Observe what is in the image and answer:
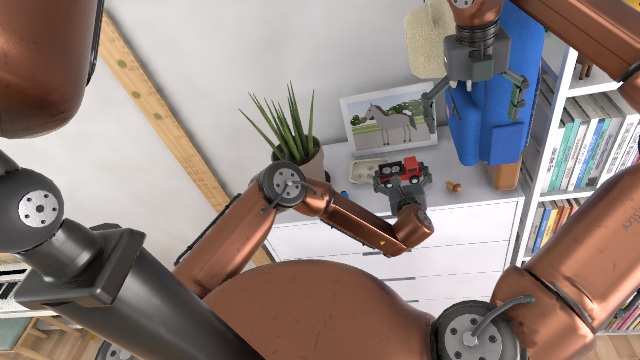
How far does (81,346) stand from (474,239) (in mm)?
2624

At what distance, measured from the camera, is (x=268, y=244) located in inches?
48.30

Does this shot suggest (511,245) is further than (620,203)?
Yes

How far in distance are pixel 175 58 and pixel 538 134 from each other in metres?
1.124

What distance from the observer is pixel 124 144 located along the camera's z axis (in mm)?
1452

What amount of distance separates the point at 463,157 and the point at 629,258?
1.694 ft

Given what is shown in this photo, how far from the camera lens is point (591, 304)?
0.372 meters

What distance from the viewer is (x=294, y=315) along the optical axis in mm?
439

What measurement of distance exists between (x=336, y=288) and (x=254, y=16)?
88.9 cm

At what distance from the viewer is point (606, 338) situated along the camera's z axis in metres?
1.642

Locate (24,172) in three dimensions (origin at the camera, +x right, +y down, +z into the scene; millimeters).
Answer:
(-132, -3, 156)

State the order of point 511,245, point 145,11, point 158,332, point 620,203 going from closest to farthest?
1. point 158,332
2. point 620,203
3. point 145,11
4. point 511,245

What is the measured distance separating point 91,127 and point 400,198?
1251 mm

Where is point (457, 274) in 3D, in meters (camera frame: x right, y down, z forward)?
(0.511, 0.351, 1.295)

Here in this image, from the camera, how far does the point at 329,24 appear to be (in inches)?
41.13

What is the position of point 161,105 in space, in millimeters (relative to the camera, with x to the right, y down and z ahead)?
(-577, -271, 1270)

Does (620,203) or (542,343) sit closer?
(542,343)

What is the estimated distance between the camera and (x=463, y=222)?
3.519 ft

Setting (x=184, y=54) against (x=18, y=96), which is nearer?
(x=18, y=96)

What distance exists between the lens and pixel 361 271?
0.480 metres

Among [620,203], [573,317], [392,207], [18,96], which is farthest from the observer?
[392,207]

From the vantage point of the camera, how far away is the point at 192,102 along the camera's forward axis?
4.195 ft

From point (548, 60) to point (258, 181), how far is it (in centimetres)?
73.0
